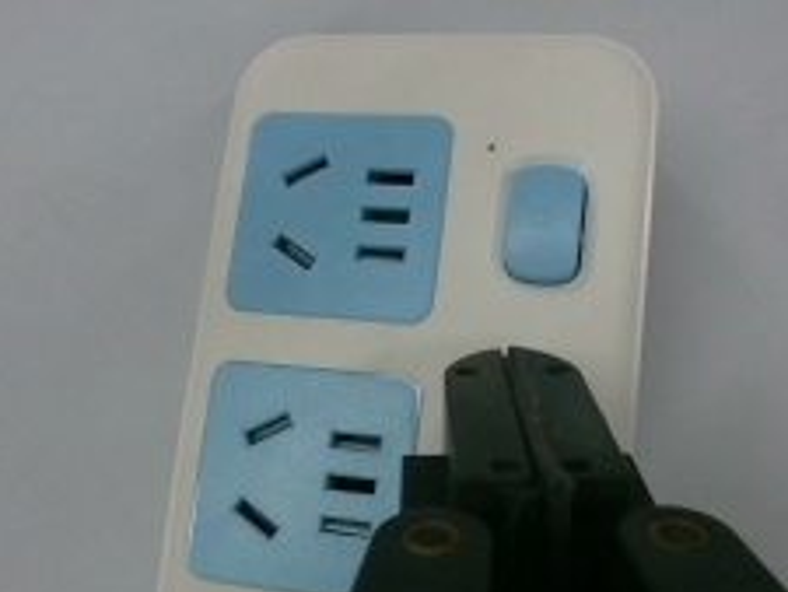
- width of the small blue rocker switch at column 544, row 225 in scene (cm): 1
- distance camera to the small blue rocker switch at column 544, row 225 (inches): 4
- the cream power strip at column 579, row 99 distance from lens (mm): 116
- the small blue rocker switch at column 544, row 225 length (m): 0.02
